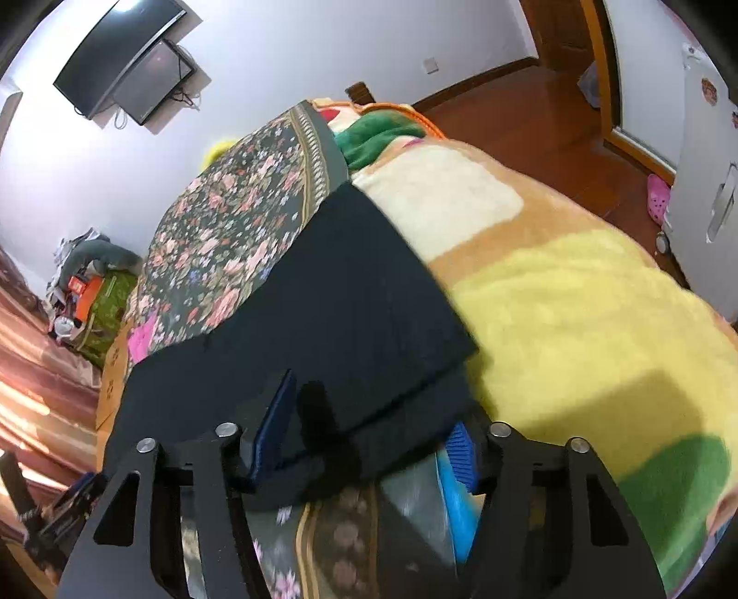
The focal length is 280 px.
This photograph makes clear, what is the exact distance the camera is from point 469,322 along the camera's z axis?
0.399ft

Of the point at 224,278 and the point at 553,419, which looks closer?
the point at 553,419

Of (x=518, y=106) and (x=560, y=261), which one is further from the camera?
(x=518, y=106)

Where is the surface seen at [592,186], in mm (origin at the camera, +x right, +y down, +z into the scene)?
(847, -440, 718)

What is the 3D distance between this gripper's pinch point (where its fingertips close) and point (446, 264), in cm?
7.9

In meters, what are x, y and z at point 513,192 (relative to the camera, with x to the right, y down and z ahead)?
(0.105, -0.078, 0.166)

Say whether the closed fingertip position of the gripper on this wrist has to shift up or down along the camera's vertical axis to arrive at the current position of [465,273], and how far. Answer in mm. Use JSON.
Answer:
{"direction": "up", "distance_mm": 54}

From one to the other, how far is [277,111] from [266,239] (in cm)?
130.0

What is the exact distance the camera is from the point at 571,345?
9.0 centimetres

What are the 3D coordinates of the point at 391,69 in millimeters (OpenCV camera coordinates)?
(172, -1322, 1182)

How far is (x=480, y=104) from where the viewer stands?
122.0cm

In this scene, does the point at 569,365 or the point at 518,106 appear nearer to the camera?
the point at 569,365

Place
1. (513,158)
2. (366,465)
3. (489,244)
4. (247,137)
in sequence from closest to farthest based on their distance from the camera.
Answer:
(366,465) < (489,244) < (247,137) < (513,158)

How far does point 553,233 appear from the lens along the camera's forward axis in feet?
0.452

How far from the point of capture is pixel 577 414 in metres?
0.077

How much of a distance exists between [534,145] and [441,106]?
0.736 m

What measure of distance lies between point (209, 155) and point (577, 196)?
1708 millimetres

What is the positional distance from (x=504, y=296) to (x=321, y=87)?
1.576 m

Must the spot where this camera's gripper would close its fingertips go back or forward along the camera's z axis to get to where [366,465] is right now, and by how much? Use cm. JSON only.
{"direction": "back", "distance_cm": 2.7}

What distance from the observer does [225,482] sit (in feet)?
0.175

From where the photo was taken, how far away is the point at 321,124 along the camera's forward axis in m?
0.427

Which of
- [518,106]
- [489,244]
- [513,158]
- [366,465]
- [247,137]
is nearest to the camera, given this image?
[366,465]

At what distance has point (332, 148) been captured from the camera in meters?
0.352

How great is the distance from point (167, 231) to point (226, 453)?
875 millimetres

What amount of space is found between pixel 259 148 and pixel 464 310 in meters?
0.624

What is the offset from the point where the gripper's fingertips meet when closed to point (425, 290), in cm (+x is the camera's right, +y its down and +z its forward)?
(3.0, -4.4, 0.7)

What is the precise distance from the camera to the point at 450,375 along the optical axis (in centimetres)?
10.4
